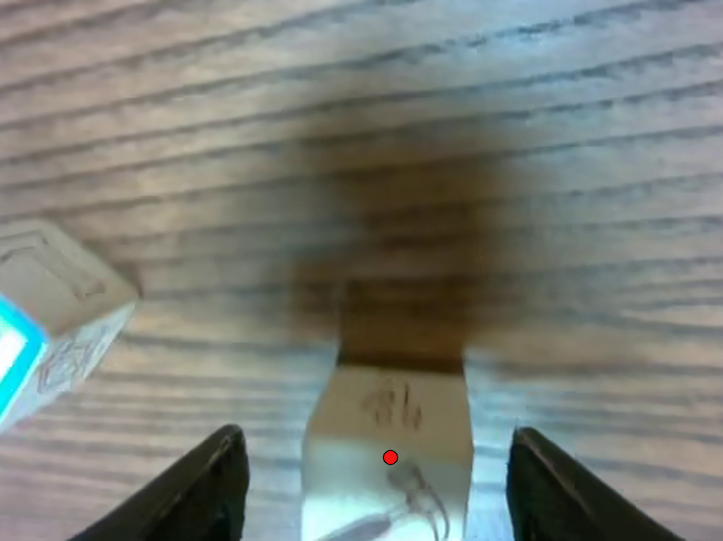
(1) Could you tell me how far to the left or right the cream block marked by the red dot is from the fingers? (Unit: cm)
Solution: Right: 0.3 centimeters
